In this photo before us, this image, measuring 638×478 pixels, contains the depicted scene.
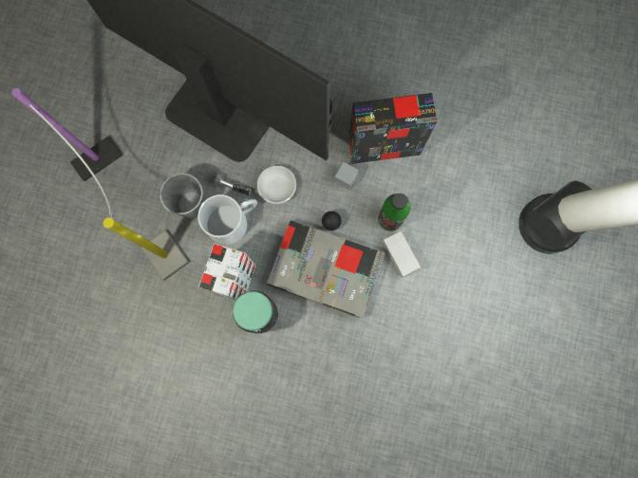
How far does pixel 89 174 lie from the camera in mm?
1270

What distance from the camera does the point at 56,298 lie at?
1.235 meters

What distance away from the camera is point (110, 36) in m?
1.345

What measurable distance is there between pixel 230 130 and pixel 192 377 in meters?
0.543

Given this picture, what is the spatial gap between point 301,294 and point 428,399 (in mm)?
341

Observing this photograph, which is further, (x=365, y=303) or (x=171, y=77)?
(x=171, y=77)

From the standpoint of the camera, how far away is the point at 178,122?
129.5 cm

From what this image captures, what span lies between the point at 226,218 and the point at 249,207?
0.060 m

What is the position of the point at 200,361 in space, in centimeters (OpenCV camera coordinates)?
(-24.7, 25.7, 120.8)

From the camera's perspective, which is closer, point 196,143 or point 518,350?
point 518,350

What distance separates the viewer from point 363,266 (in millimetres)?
1214

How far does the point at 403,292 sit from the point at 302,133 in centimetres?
40.3

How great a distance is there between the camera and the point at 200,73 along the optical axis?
3.416 ft

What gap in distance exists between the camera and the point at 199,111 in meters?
1.299

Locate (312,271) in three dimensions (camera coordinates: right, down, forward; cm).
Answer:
(-1.3, 6.9, 121.3)

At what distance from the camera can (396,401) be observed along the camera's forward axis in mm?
1190
